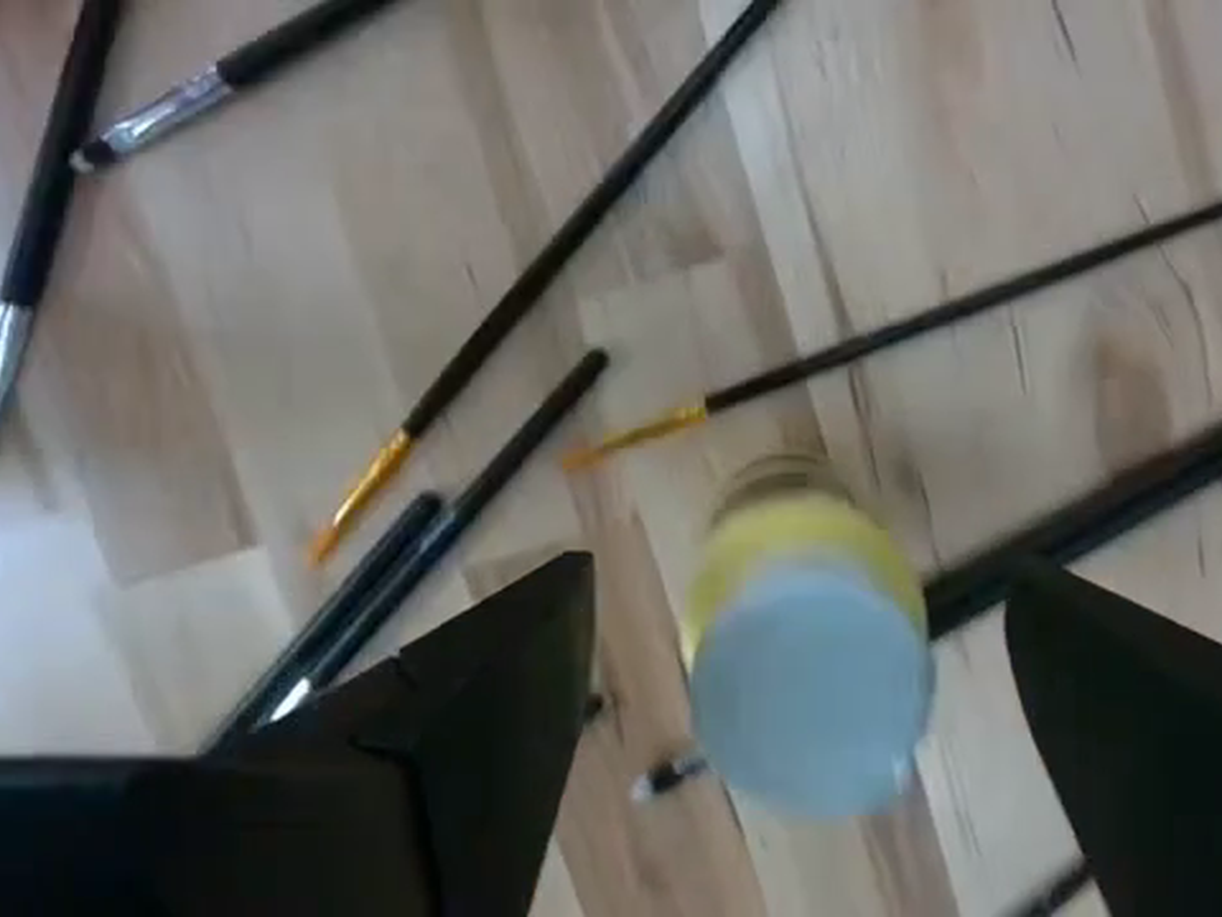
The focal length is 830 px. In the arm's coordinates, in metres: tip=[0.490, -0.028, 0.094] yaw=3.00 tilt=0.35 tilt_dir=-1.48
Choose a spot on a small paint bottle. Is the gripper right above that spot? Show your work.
Small paint bottle: pixel (808, 620)
Spot straight below the gripper: (807, 608)
Offset right in the picture: about 0.001 m
Offset up in the picture: about 0.003 m
Picture right, in the arm's axes = (cos(yaw), sin(yaw)) = (cos(3.00), sin(3.00)) = (-0.990, 0.141)
Picture up, in the arm's axes = (-sin(yaw), cos(yaw)) = (-0.141, -0.990)
Move = offset right * picture right + offset up * picture up = 0.001 * (-0.990, 0.141) + 0.003 * (-0.141, -0.990) = (-0.001, -0.003) m
Target = tip + move = (0.490, -0.028) + (-0.001, -0.003) = (0.489, -0.031) m
Distance to move = sqrt((-0.001)^2 + (-0.003)^2) = 0.003 m
Lined up (within 0.02 m)? 0.003 < 0.02, so yes
